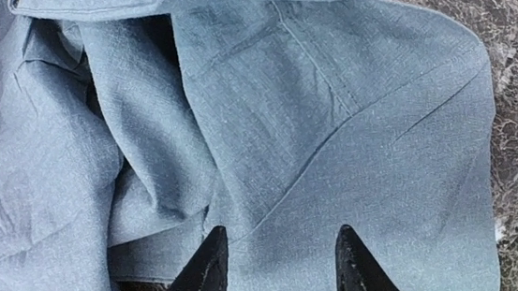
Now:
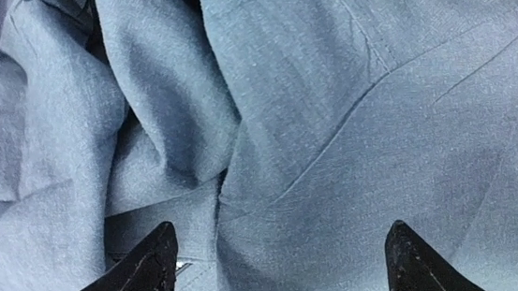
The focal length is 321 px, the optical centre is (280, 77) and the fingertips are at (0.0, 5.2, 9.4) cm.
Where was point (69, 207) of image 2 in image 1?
[71, 247]
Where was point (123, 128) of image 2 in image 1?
[119, 176]
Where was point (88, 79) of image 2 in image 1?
[86, 137]
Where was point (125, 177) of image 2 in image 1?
[124, 214]
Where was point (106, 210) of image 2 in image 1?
[108, 244]
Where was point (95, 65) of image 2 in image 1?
[91, 124]
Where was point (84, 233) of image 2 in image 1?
[92, 267]
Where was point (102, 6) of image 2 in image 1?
[94, 68]
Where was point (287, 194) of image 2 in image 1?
[256, 230]
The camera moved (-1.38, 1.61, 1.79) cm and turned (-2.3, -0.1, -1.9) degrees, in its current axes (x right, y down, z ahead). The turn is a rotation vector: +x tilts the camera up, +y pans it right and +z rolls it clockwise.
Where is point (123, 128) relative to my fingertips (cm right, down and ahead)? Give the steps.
In image 1: (119, 176)
Lens distortion: too large to triangulate
Depth by eye ~ 11.6 cm
Right of the camera ~ -6.3 cm
Down from the camera ~ 2.0 cm
Offset = (right, down, depth) - fingertips = (-6.3, 2.0, 11.6) - (0.0, 5.2, 9.4) = (-6.3, -3.2, 2.2) cm
Between the fingers? no
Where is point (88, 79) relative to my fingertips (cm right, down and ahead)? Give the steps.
In image 1: (86, 137)
Lens distortion: too large to triangulate
Depth by eye ~ 10.8 cm
Right of the camera ~ -7.4 cm
Down from the camera ~ 0.1 cm
Offset = (right, down, depth) - fingertips = (-7.4, 0.1, 10.8) - (0.0, 5.2, 9.4) = (-7.4, -5.1, 1.4) cm
Between the fingers? no
